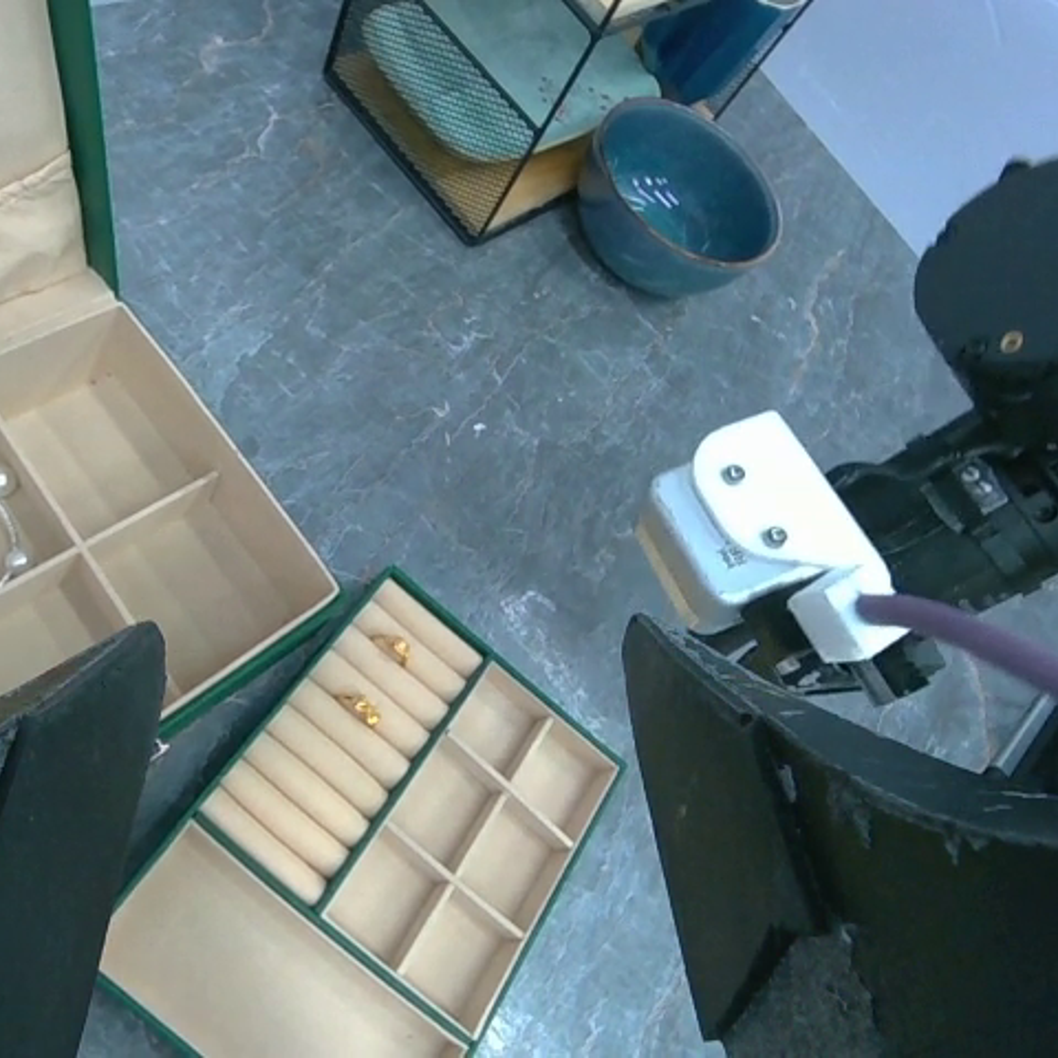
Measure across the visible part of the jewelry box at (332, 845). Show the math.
Physical span ~ 15.1 cm
Opposite edges: (232, 764), (506, 986)
Span in pixels = sqrt((506 - 232)**2 + (986 - 764)**2) = 353 px
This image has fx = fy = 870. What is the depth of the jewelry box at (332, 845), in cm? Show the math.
Depth = focal length * physical span / span in pixels = 870 * 15.1 / 353 = 37.2 cm
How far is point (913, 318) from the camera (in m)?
0.706
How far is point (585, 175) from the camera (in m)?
0.557
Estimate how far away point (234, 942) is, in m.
0.352
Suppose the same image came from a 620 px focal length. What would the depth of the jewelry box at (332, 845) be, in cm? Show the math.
Depth = focal length * physical span / span in pixels = 620 * 15.1 / 353 = 26.5 cm
